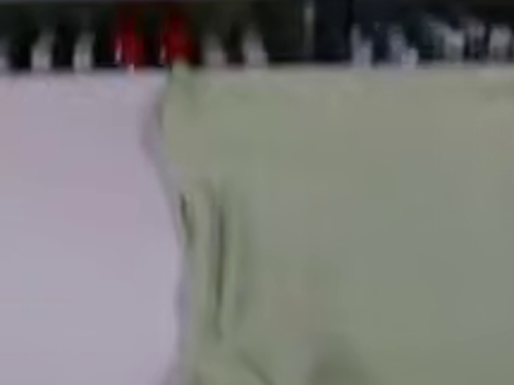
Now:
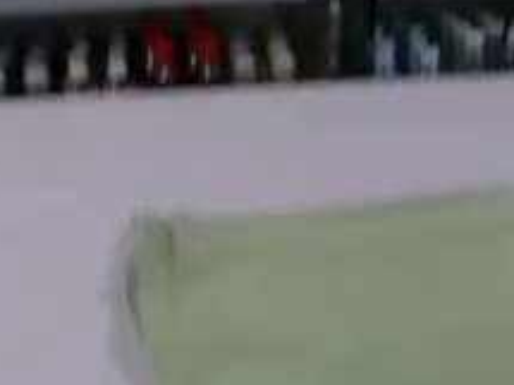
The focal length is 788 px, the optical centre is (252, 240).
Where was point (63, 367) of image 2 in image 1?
out of view
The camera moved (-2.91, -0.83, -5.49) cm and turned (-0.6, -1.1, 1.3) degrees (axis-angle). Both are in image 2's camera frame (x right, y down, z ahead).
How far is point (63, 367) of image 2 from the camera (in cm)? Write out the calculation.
In image 1: out of view, so can't triangulate
Depth by eye ≈ 40.2 cm
